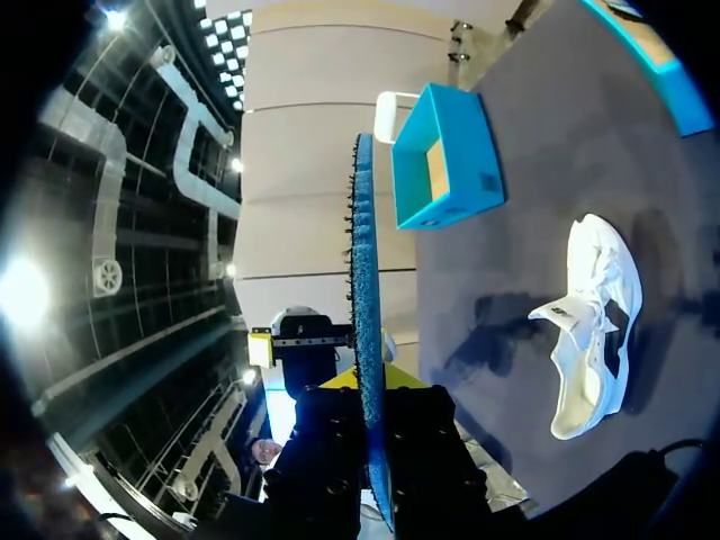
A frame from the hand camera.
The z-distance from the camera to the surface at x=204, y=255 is 449 cm.
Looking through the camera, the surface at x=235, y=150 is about 463 cm away.
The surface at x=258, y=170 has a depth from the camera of 164 cm.
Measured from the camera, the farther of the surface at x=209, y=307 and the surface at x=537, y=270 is the surface at x=209, y=307.
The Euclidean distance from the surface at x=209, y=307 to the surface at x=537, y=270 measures 603 cm.
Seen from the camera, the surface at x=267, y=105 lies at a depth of 142 cm.
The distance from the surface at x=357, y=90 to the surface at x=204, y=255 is 499 cm.
